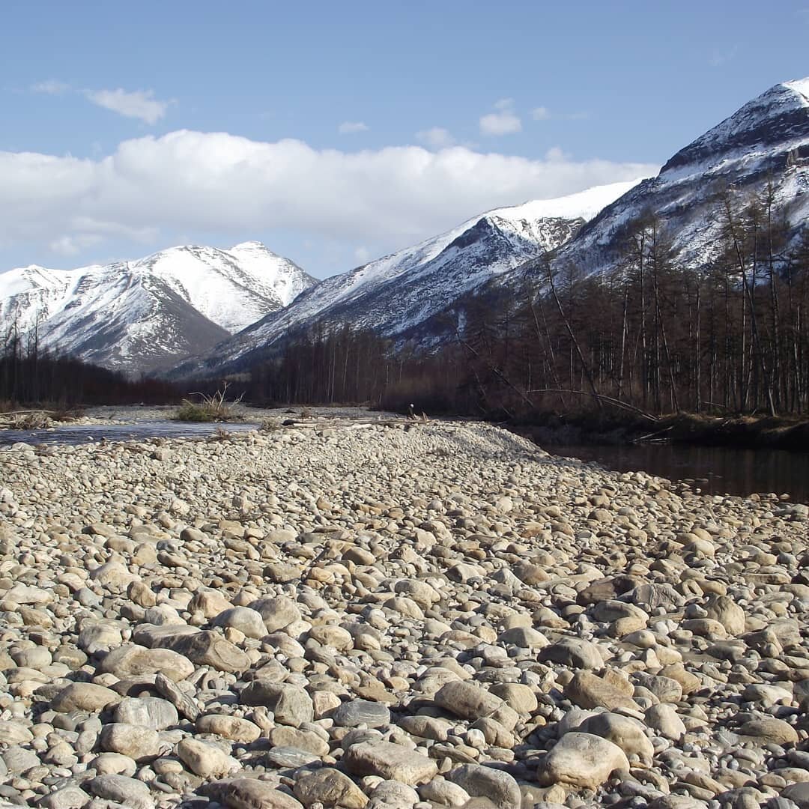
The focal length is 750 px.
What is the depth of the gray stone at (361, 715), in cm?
507.0
